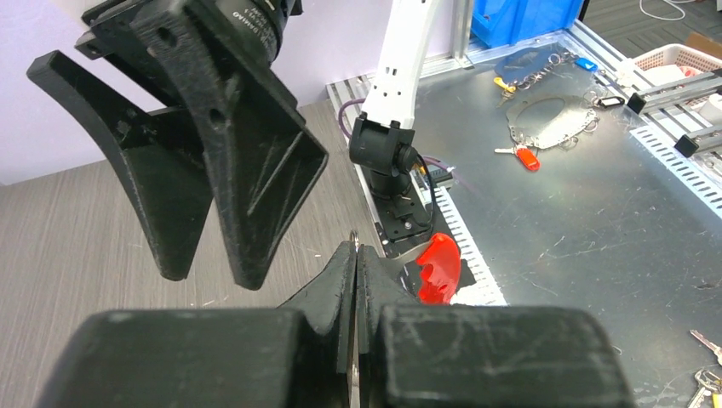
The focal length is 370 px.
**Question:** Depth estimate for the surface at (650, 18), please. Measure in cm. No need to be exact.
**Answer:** Roughly 223 cm

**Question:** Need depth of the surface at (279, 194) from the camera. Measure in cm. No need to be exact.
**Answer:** Roughly 18 cm

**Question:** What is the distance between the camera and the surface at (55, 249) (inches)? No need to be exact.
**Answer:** Roughly 24 in

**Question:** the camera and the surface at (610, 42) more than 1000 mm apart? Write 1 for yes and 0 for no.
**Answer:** 1

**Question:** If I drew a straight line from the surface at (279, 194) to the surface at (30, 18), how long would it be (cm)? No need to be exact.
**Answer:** Roughly 65 cm

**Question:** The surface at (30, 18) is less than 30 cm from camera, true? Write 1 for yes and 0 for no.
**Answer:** 0

